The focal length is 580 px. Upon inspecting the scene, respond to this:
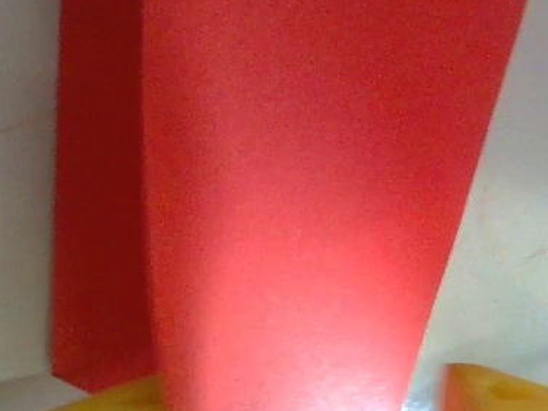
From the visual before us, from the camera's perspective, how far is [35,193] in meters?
0.085

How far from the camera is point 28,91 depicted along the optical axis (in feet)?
0.257

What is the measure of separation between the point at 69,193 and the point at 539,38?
0.113 meters

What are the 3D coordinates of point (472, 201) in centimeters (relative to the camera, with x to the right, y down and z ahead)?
(5.2, -0.1, 14.7)

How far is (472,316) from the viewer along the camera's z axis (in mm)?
174

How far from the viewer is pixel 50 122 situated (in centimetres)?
8.2

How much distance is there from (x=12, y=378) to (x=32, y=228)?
2.7cm

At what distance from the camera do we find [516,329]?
19.6cm

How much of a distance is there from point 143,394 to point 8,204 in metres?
0.033

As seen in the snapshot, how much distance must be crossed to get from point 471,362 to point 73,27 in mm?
162

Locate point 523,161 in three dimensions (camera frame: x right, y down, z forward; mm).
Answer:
(69, -12, 153)

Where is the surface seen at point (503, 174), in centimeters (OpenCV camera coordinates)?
(6.2, -0.8, 15.0)

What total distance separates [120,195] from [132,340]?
26 millimetres

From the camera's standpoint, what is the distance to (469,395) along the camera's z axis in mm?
76

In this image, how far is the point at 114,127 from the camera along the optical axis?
0.081 m

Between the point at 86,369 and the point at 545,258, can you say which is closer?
the point at 86,369

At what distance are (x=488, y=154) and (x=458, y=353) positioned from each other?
7.0cm

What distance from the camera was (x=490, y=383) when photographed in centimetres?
8.1

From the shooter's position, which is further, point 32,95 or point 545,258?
point 545,258

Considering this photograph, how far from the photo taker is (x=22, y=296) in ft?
0.299
